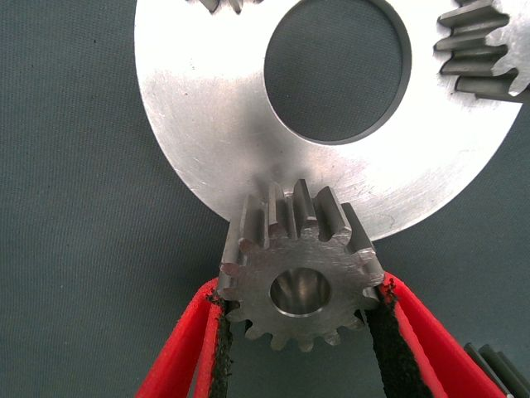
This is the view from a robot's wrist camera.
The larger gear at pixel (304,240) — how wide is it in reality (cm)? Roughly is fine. 4cm wide.
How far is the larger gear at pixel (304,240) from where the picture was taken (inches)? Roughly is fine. 3in, roughly.
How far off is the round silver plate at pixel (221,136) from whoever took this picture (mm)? It's roughly 114mm from the lens.
